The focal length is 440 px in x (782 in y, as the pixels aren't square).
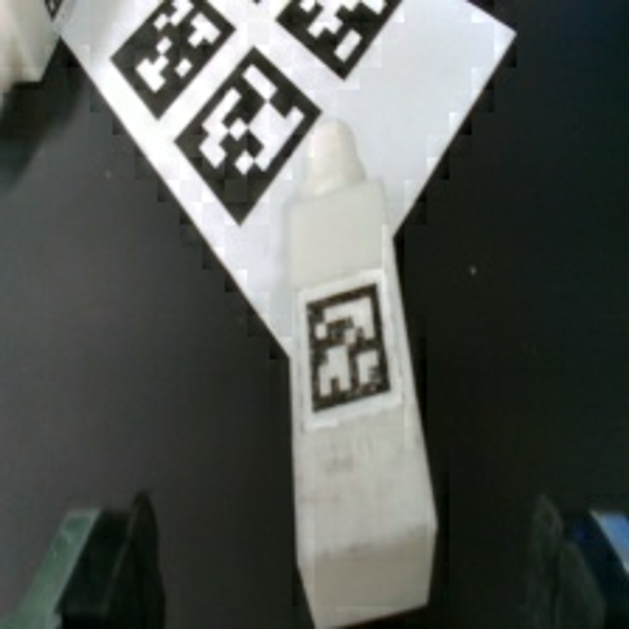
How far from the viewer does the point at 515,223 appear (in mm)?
160

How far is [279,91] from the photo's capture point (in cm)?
20.2

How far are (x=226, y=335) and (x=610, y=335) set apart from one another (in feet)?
0.415

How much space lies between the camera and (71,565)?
7.0 centimetres

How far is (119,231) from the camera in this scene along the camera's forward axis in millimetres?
184

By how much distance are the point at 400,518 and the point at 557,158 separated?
11.6 centimetres

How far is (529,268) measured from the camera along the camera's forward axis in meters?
0.152

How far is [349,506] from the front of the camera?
0.324 feet

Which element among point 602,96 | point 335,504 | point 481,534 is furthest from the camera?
point 602,96

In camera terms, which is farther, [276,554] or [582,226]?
[582,226]

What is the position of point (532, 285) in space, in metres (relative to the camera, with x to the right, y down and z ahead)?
(0.072, -0.005, 0.150)

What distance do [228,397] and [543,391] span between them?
10.0 cm

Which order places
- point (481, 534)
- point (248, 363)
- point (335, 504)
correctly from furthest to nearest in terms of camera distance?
point (248, 363) → point (481, 534) → point (335, 504)

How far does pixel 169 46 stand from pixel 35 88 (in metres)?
0.071

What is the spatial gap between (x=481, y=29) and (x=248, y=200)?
0.113m

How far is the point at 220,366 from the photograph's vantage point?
15.5cm

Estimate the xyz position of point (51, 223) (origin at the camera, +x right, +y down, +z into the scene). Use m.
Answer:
(-0.115, -0.021, 0.191)

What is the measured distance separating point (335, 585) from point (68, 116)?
7.52 inches

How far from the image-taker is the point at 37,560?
138 mm

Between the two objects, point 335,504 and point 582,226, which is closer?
point 335,504

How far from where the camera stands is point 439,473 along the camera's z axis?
0.431 feet

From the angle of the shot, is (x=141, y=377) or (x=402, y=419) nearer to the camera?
(x=402, y=419)

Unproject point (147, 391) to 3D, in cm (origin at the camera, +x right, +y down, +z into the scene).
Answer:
(-6.0, 1.6, 15.5)
